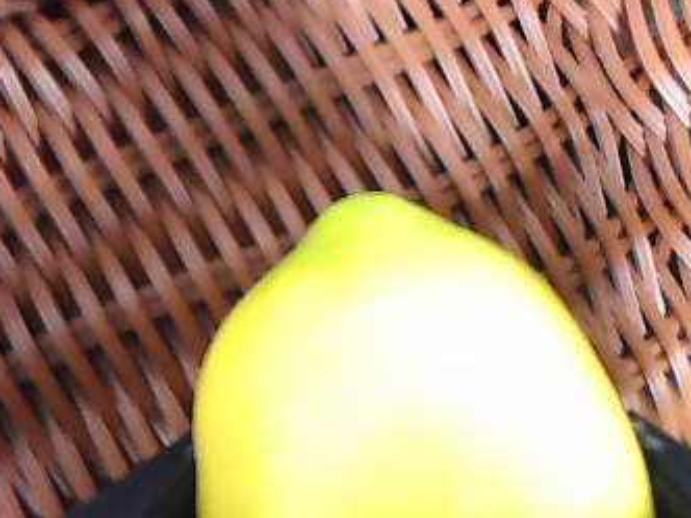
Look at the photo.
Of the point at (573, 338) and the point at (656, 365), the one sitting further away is the point at (656, 365).
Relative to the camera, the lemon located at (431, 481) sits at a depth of 9.1cm.
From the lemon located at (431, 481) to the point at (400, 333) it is 1.5cm.
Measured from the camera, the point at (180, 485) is 11.1cm away.
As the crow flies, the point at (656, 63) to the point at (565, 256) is 3.5cm.
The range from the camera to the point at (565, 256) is 15.7cm.
